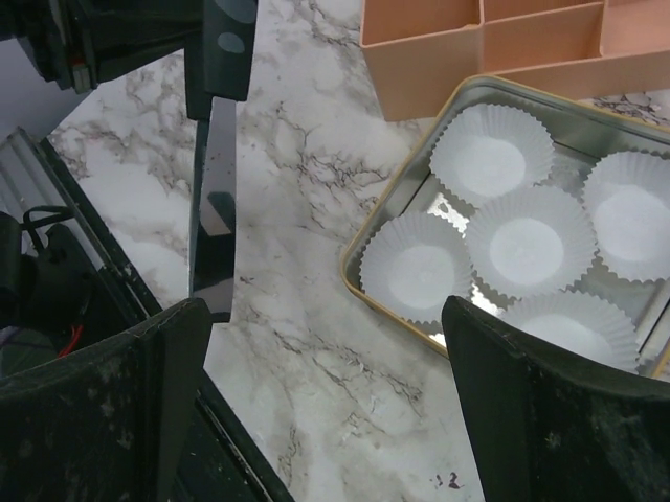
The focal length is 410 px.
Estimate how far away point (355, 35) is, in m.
0.41
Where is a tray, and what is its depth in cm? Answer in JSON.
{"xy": [587, 133], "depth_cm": 27.6}
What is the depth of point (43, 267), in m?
0.36
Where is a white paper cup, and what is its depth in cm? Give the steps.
Pixel: (415, 266)
Edges: (374, 236), (465, 296)
Span in the image = √((465 − 374)² + (296 − 236)²) = 109 px
Real span ≈ 7.6 cm
Distance from the camera = focal length × real span / span in the image = 410 × 7.6 / 109 = 28.6 cm
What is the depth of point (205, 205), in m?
0.19
